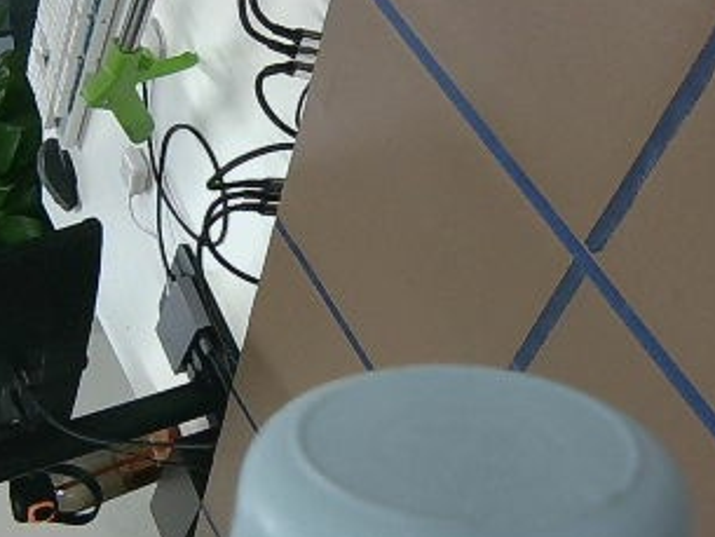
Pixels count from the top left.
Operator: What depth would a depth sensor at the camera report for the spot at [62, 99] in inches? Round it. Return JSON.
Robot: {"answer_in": 54}
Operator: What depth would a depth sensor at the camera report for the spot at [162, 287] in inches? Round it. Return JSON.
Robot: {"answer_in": 51}
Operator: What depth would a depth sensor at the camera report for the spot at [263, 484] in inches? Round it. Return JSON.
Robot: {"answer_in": 6}
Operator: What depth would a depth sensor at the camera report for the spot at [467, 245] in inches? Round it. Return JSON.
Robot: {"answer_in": 24}
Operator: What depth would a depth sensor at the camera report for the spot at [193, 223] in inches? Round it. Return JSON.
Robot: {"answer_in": 46}
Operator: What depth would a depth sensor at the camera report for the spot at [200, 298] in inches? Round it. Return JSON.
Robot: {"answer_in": 46}
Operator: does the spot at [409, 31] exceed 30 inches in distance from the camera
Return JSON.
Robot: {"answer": false}
